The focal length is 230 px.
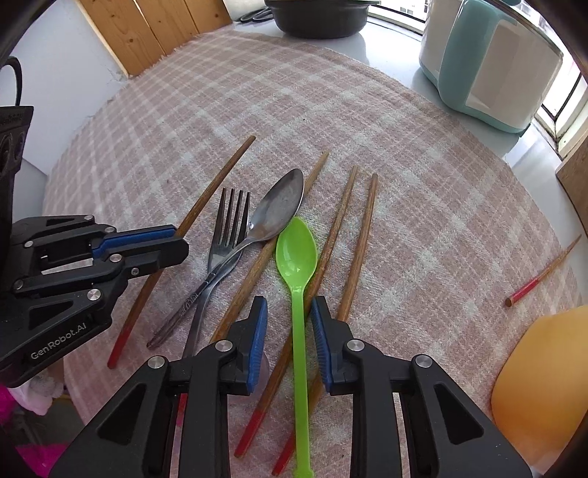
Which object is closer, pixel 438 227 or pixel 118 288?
pixel 118 288

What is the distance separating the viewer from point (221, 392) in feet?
0.202

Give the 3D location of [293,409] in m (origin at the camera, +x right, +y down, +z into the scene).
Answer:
(0.002, 0.100, 0.111)

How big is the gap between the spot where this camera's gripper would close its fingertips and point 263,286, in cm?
2.2

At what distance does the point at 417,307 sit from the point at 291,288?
7.9cm

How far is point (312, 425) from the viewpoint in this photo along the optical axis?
0.105 m

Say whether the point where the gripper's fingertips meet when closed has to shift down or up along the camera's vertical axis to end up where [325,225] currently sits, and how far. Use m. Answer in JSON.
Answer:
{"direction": "up", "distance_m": 0.048}

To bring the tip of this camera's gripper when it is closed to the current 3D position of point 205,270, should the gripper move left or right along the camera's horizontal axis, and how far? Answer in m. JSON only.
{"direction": "left", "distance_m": 0.059}

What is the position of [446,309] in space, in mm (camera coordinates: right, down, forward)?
(99, 41, 114)

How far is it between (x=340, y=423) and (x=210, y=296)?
0.385 ft

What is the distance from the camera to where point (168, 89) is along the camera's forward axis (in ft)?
0.774

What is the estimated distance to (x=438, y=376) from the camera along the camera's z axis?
5.4cm

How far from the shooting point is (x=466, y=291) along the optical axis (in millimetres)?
114

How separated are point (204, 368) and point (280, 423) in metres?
0.086

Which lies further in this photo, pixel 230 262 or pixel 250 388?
pixel 230 262

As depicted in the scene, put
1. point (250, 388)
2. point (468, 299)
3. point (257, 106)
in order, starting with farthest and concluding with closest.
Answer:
point (257, 106), point (468, 299), point (250, 388)

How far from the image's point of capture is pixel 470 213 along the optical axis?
128mm

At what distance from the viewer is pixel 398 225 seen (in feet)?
0.442

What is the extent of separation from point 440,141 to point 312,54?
0.633 feet

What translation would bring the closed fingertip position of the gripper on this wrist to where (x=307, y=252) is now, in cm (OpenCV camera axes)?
(0.9, -3.2, 0.4)

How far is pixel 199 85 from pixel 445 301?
0.342m

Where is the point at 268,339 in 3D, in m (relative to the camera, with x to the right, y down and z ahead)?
(-0.013, 0.056, 0.126)

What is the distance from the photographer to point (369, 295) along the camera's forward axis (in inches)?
4.94

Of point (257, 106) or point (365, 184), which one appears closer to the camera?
point (365, 184)

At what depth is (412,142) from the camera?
0.152 m

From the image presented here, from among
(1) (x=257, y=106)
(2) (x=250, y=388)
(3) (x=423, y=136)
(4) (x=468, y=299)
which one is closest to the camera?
(2) (x=250, y=388)

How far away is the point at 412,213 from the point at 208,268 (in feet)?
0.466
